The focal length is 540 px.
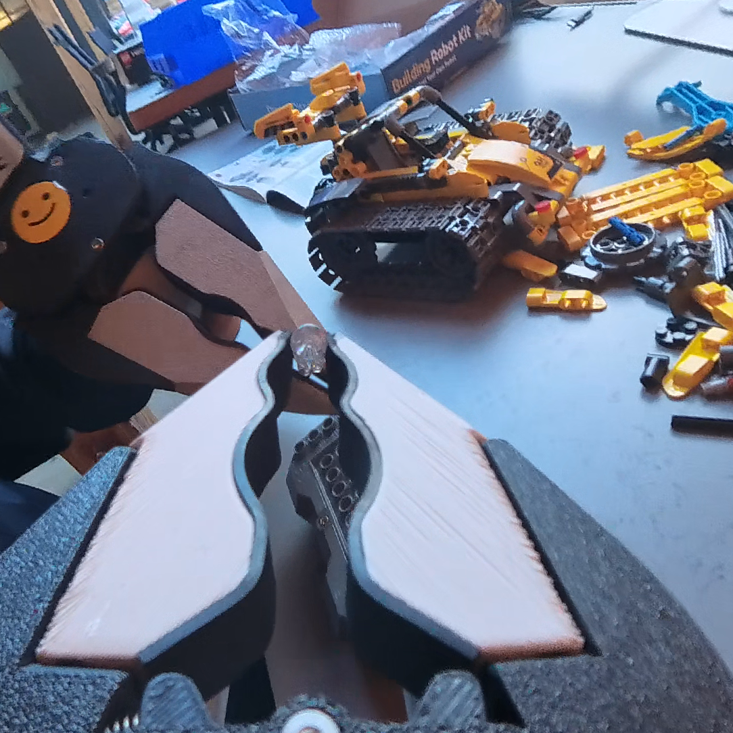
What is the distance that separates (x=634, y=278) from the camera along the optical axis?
294mm

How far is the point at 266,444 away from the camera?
10.1 cm

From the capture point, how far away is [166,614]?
63 millimetres

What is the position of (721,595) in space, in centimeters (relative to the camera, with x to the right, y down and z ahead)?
(10.7, 7.1, 17.6)

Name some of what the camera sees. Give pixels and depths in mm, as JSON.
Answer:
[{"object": "yellow tracked vehicle", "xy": [424, 195], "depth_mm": 348}, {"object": "small screwdriver", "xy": [308, 351], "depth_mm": 138}]

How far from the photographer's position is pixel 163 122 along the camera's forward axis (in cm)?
95.4

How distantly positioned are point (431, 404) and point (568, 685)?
56 millimetres

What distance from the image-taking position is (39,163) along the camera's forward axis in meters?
0.207

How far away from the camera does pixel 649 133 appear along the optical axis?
423 mm

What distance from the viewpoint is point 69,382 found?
29.3 centimetres

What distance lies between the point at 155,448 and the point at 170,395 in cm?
31.5

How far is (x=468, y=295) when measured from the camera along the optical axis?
334 mm

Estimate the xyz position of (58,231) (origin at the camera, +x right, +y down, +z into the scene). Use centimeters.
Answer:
(-12.0, -5.1, 20.1)
